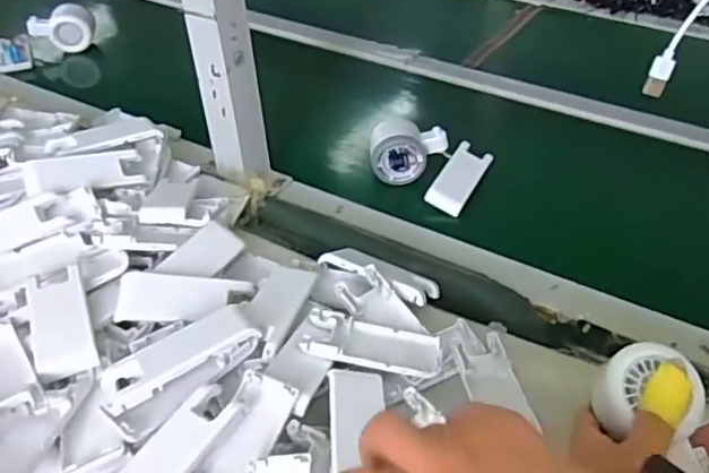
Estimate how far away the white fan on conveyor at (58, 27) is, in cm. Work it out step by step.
Opposite edges: (26, 28), (95, 28)
Physical span ≈ 10.1 cm
Span in the image = 95 − 26 = 69 px
Focal length ≈ 650 px
Depth = focal length × physical span / span in the image = 650 × 10.1 / 69 = 95.1 cm
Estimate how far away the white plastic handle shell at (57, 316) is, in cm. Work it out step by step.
Opposite edges: (46, 274), (69, 377)
Physical span ≈ 7.8 cm
Span in the image = √((69 − 46)² + (377 − 274)²) = 106 px
Depth = focal length × physical span / span in the image = 650 × 7.8 / 106 = 47.8 cm
